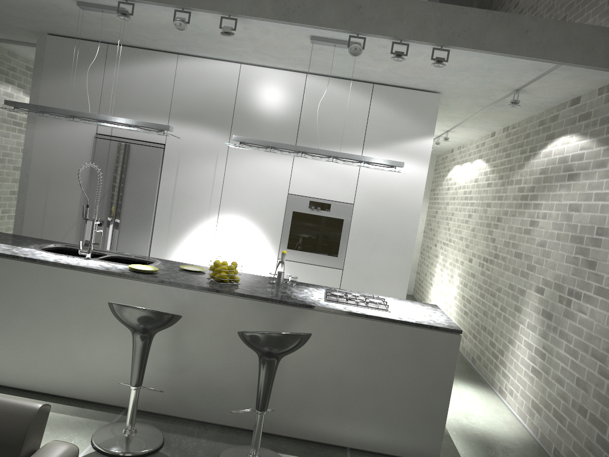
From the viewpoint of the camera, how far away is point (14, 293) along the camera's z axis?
12.5 feet

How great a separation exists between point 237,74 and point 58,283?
2.86 metres

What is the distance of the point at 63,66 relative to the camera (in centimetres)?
561

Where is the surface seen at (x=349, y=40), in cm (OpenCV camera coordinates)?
(34, -143, 400)

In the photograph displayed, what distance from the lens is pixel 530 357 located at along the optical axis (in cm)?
486

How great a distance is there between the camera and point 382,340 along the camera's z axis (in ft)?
12.1

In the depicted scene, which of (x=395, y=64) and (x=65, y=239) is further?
(x=65, y=239)

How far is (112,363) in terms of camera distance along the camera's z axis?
3789 mm

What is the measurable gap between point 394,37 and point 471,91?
1605 millimetres

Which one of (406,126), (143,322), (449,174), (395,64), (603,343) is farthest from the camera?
(449,174)

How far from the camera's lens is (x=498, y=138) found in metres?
6.93

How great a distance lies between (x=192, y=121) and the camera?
5.57 meters

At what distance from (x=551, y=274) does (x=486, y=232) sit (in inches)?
84.6

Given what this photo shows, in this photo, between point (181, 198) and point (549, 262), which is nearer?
point (549, 262)

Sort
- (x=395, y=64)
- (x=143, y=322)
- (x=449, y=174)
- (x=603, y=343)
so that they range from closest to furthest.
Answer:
(x=143, y=322), (x=603, y=343), (x=395, y=64), (x=449, y=174)

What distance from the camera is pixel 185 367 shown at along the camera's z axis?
3763mm

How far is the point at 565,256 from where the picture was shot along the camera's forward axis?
4.49m

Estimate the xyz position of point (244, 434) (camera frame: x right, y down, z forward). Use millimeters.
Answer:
(-427, 1452, 3727)

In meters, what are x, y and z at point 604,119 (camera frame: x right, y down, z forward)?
(2.39, -0.86, 4.20)

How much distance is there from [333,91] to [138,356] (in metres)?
3.39

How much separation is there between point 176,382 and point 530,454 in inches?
110

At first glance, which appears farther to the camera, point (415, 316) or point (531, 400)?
point (531, 400)

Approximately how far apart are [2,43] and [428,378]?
20.0 feet
